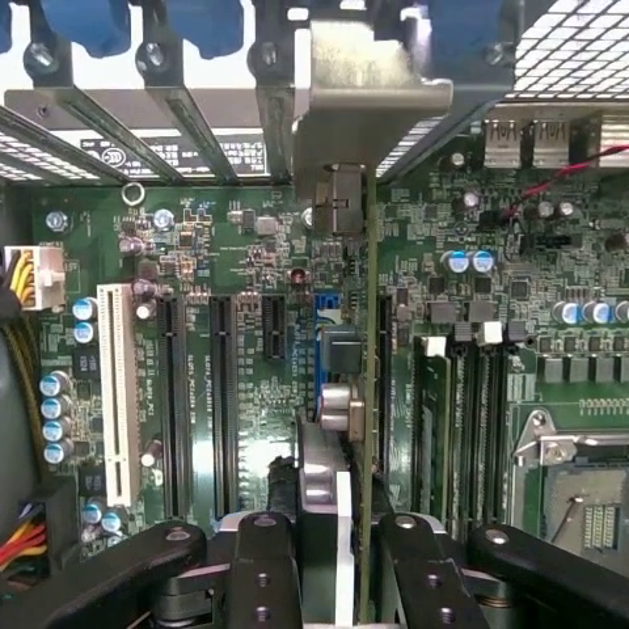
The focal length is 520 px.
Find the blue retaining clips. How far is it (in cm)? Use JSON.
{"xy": [199, 21], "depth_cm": 8.3}
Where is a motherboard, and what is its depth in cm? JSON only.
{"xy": [231, 340], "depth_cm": 20.3}
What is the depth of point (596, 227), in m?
0.203
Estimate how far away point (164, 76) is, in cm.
9.5
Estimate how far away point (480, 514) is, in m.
0.213
